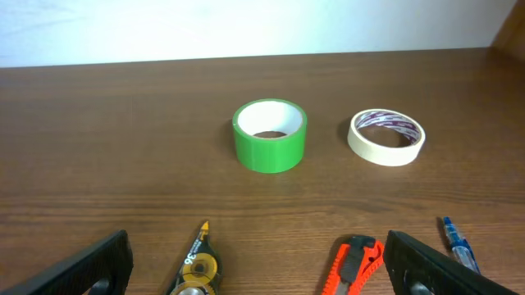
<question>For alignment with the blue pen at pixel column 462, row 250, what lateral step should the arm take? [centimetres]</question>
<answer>17.8 cm right</answer>
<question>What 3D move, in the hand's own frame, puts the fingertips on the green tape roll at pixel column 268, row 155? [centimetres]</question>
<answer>0.8 cm right, 6.4 cm down, 20.0 cm forward</answer>
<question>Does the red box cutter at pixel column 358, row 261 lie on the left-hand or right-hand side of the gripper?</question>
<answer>right</answer>
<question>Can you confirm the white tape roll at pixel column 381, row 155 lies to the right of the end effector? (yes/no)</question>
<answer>yes</answer>
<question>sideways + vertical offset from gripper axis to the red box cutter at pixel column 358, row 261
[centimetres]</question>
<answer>8.3 cm right, 11.2 cm down</answer>
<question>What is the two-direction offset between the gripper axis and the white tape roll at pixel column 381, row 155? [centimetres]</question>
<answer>14.5 cm right, 7.1 cm down</answer>
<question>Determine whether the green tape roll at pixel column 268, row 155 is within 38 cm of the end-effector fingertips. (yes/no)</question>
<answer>yes</answer>
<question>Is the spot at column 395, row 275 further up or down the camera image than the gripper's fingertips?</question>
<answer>down</answer>
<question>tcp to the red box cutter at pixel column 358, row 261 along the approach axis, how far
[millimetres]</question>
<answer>93 mm</answer>
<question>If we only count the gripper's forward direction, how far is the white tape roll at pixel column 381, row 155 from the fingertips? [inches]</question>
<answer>8.5 in</answer>
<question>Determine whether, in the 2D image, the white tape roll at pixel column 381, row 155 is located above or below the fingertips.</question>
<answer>above</answer>
